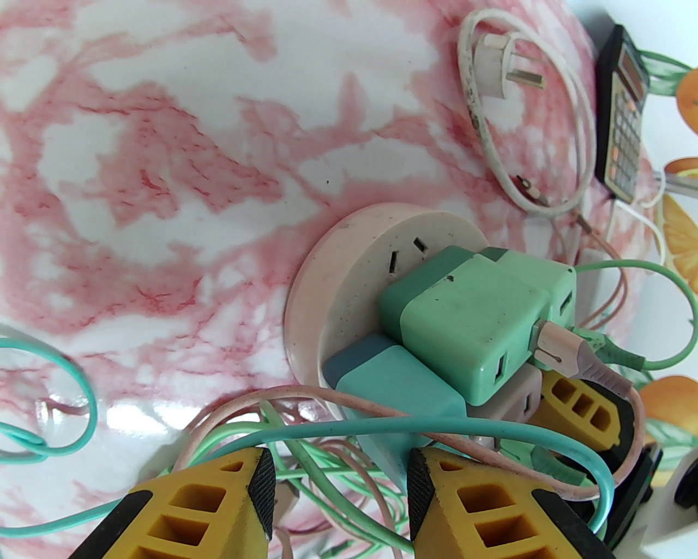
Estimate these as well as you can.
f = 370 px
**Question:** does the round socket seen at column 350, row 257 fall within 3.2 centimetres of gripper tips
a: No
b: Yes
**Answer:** a

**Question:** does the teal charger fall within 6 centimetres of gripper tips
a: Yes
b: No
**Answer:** a

